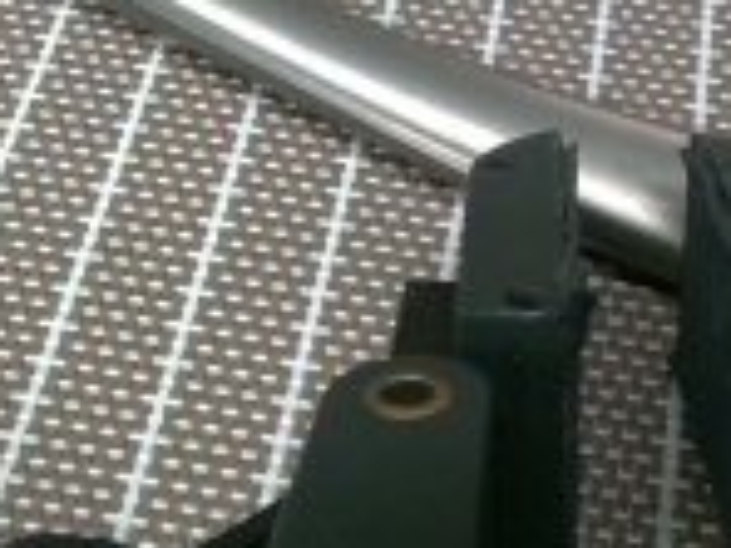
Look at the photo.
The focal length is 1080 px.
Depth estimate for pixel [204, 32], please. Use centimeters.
roughly 12.5 cm
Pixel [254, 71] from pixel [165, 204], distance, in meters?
roughly 0.018 m
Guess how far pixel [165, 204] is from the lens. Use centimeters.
roughly 12.2 cm
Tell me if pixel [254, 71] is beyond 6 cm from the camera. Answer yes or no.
yes
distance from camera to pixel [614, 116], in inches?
roughly 3.9 in
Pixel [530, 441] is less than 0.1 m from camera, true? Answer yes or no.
yes
